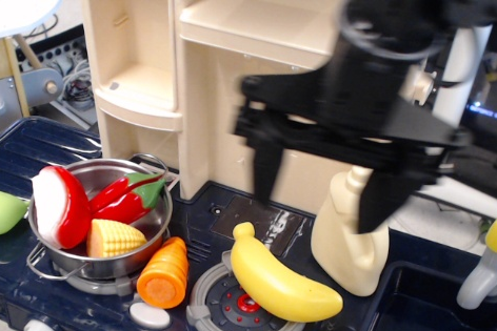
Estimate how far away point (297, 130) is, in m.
0.294
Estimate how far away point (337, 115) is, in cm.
27.0
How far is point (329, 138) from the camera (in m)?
0.294
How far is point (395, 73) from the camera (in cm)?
24.8
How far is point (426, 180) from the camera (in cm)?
29.8
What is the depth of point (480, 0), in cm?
22.2
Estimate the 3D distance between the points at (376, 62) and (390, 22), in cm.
1.9
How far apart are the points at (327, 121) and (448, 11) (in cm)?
7.0
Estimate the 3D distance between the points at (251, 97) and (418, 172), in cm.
8.2
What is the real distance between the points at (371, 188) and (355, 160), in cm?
3.0
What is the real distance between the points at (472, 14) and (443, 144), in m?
0.063
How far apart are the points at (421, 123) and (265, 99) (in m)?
0.070
